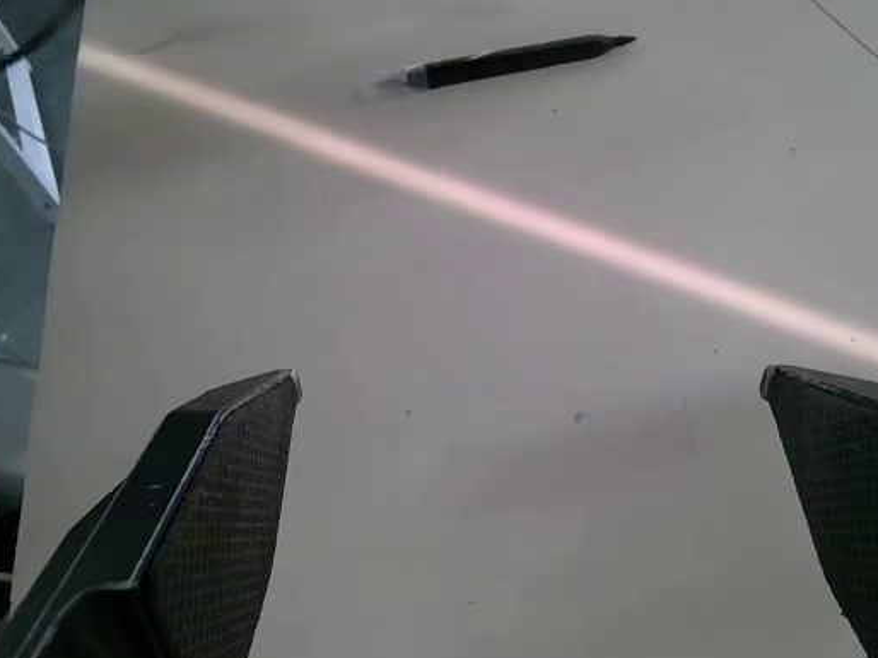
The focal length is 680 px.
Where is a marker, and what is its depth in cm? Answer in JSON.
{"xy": [509, 60], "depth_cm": 33.6}
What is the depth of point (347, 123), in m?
0.33
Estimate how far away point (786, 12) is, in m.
0.35
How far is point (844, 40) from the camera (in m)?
0.34
